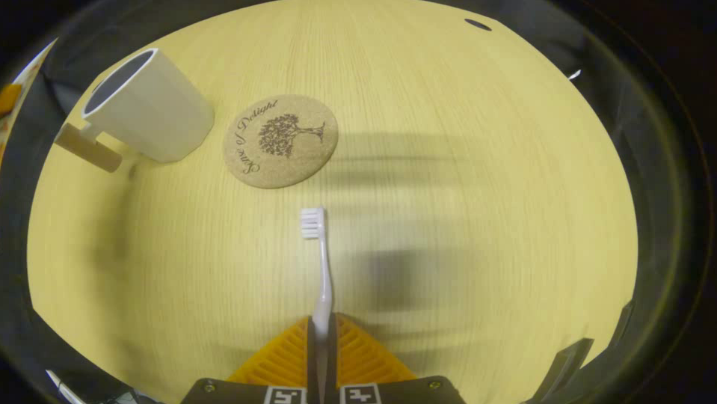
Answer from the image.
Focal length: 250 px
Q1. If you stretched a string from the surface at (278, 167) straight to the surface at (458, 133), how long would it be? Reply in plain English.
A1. Looks like 155 mm.

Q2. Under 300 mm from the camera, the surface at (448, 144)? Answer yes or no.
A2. yes

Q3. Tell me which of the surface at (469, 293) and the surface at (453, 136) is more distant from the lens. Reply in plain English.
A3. The surface at (453, 136), it's more distant.

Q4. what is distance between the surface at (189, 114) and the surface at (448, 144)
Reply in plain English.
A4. Just about 221 mm.

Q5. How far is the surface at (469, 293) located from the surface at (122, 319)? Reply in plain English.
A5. It's about 341 mm.

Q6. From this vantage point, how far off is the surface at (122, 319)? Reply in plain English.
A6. It's roughly 139 mm from the lens.

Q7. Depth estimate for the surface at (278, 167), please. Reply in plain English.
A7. Around 186 mm.

